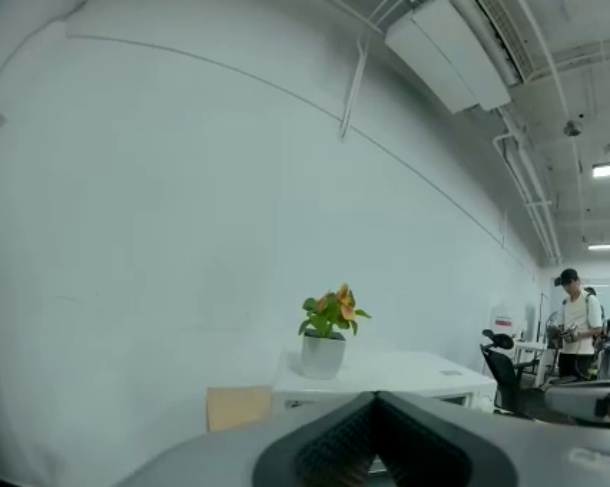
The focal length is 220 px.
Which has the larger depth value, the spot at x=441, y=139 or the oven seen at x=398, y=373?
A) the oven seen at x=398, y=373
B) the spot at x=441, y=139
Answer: B
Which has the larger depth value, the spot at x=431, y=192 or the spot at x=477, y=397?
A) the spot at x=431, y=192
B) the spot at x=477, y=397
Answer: A
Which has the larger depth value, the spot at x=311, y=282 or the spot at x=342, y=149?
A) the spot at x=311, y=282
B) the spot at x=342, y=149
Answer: B
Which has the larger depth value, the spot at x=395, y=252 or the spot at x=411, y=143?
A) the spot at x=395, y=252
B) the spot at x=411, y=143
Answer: B
